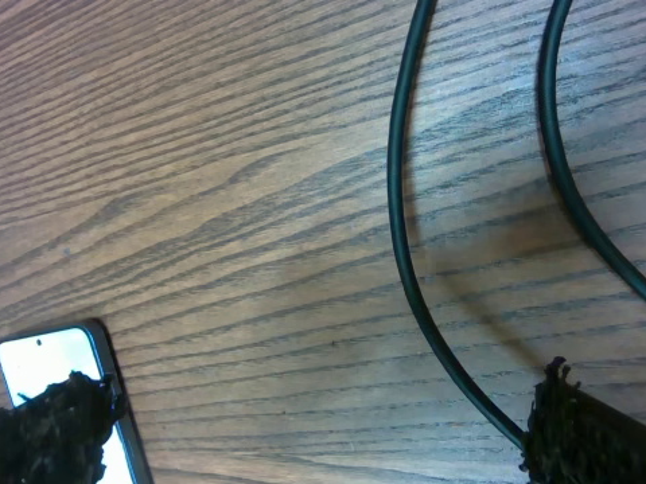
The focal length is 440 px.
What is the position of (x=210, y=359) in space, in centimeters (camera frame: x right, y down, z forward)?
(-4.8, 5.0, 18.7)

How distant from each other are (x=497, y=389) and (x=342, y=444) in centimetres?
6.4

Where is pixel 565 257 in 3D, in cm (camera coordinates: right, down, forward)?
(7.4, 0.5, 13.2)

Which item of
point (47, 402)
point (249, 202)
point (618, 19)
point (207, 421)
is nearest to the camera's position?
point (47, 402)

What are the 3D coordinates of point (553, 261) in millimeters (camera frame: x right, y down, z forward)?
(71, 6, 133)

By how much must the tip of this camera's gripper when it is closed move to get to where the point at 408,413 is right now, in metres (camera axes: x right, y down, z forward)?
(0.031, 0.028, 0.063)

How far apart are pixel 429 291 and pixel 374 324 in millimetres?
24

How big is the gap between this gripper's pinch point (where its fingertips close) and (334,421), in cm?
8.3

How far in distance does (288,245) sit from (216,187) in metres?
0.038

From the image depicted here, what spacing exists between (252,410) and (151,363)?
5.4 centimetres

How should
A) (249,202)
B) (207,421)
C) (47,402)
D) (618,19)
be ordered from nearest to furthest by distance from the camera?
(47,402) → (618,19) → (249,202) → (207,421)

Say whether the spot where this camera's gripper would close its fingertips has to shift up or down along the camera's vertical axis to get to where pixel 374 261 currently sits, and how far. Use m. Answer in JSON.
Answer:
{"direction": "up", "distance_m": 0.028}

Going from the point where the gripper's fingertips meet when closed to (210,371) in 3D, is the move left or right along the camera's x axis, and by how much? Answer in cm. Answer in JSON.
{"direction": "left", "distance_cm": 4.8}

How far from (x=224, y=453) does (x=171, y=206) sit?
111 millimetres

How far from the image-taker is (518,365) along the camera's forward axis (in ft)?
0.464

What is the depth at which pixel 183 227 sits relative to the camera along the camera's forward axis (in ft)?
0.598

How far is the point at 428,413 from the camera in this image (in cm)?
15.5

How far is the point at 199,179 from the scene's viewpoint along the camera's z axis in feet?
0.577

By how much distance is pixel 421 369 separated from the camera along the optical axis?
15.4 centimetres

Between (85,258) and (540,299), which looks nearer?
(540,299)

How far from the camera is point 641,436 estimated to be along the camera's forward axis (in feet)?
0.218

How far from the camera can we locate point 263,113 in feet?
0.530

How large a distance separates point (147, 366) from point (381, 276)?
0.121 m

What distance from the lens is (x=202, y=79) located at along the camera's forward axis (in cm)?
16.9

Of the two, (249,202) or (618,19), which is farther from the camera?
(249,202)

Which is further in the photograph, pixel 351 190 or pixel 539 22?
pixel 351 190

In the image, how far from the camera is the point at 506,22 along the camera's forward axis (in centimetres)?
12.8
